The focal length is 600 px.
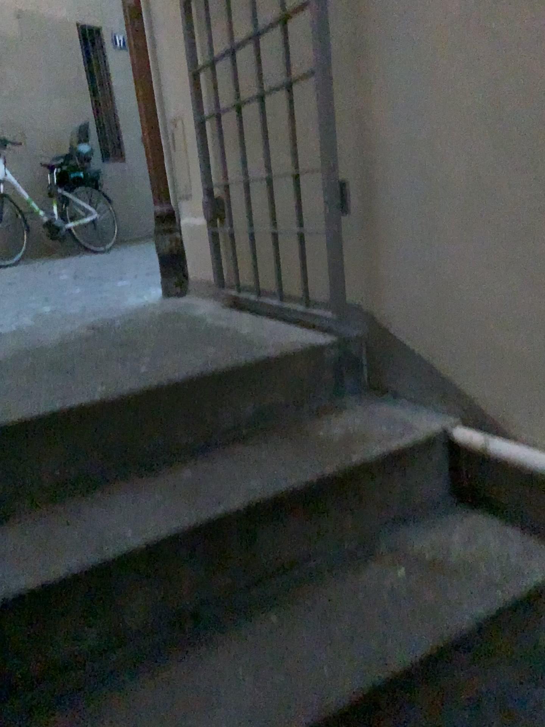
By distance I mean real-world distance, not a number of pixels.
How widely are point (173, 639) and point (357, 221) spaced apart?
104cm

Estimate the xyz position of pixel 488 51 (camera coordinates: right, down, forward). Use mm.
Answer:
(393, -552, 1092)

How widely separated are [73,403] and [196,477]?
1.00 feet

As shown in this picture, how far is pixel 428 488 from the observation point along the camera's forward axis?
138cm

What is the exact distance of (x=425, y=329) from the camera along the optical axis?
142cm

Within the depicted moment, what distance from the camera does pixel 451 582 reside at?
1.10m

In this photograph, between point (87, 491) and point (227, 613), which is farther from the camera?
point (87, 491)

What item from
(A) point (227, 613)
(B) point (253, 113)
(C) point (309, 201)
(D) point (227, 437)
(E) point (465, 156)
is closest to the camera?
(A) point (227, 613)

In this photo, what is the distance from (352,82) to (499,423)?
0.85 m

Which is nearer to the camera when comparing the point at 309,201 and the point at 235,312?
the point at 309,201

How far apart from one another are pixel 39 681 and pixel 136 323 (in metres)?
1.13

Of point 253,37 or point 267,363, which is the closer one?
point 267,363

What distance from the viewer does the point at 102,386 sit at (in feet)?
4.34

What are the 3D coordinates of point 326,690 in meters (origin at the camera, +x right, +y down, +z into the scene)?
(0.08, 0.50, 0.89)

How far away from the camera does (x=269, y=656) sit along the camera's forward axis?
3.27 ft

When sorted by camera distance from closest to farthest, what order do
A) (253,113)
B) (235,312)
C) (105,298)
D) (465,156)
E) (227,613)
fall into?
(227,613), (465,156), (253,113), (235,312), (105,298)

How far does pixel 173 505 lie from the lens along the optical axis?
1.10 metres

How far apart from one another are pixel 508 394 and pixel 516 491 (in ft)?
0.71

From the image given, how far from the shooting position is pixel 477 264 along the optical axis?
1229mm

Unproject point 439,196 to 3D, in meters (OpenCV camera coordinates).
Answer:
(0.36, -0.34, 1.27)

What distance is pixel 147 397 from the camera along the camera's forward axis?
134 cm

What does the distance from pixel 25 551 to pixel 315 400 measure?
30.9 inches

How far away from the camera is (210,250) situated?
2.35 m
